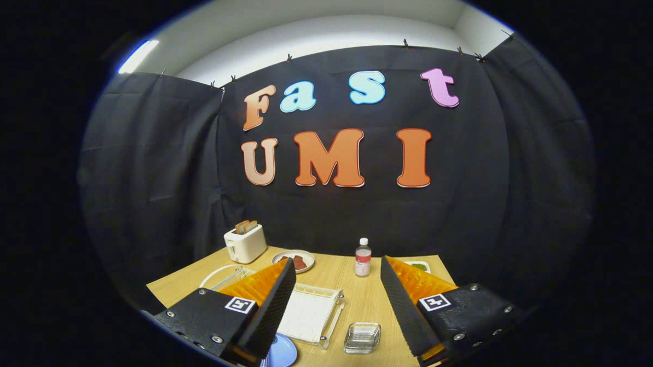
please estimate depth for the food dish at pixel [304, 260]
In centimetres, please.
72.4 cm
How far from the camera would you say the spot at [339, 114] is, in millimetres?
808 mm
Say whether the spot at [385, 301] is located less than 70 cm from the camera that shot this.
Yes
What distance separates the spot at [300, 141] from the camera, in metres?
0.884 m
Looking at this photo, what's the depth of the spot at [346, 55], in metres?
0.761 m
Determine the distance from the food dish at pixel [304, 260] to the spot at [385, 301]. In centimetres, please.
41.6 cm
